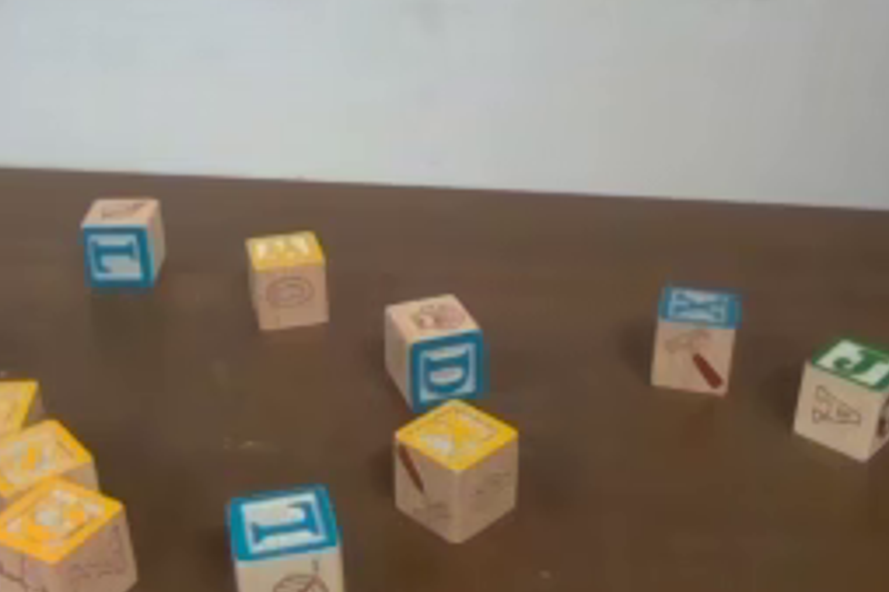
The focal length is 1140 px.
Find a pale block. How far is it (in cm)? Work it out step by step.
Pixel: (285, 544)
Opposite edges: (237, 571), (341, 554)
Span in pixels = sqrt((341 - 237)^2 + (571 - 554)^2) = 105 px
Actual span ≈ 2.9 cm
Depth = focal length * actual span / span in pixels = 1140 * 2.9 / 105 = 31.5 cm
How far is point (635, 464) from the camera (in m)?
0.41
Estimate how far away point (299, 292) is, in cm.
48.8
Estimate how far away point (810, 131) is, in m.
0.59
